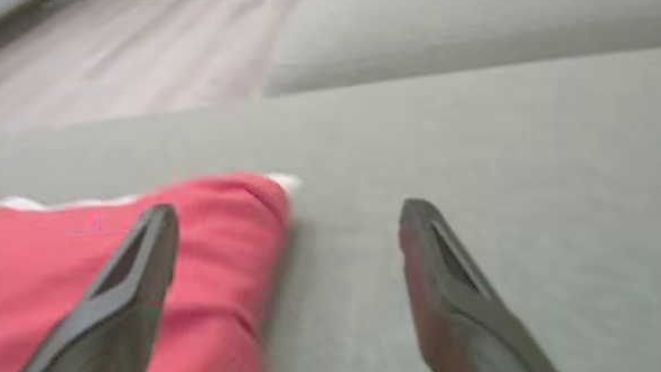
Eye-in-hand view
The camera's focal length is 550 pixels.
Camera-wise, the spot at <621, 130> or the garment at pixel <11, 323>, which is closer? the garment at pixel <11, 323>
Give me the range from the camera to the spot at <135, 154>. 0.371 m
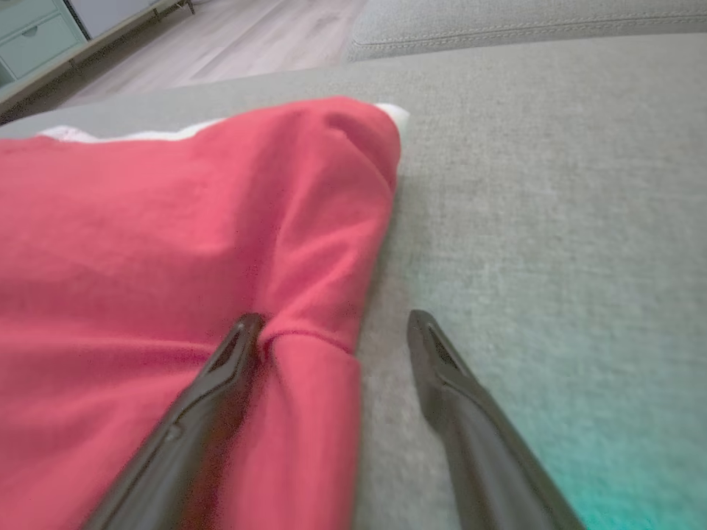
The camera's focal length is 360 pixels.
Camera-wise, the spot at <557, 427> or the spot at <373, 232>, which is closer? the spot at <557, 427>
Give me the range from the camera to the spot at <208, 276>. 0.095 m
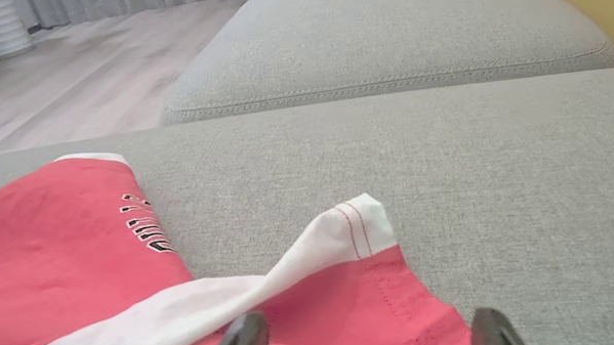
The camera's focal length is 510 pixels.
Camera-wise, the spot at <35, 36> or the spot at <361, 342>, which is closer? the spot at <361, 342>
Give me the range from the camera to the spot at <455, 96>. 0.374 m
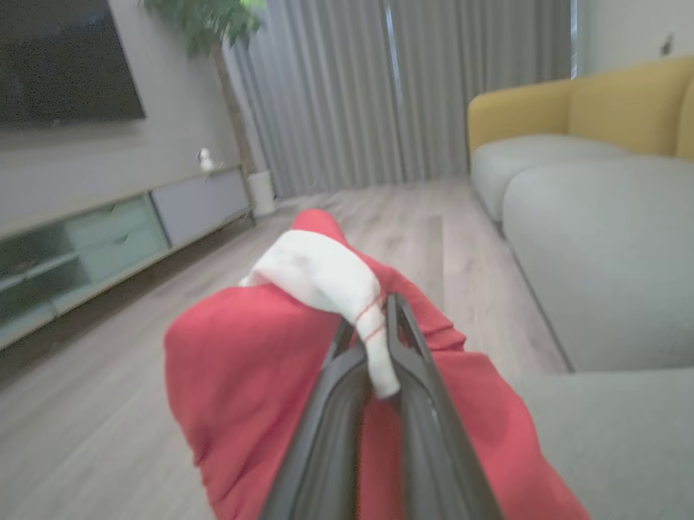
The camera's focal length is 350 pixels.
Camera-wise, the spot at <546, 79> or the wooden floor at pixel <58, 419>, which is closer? the wooden floor at pixel <58, 419>
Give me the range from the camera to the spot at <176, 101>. 2.630 m
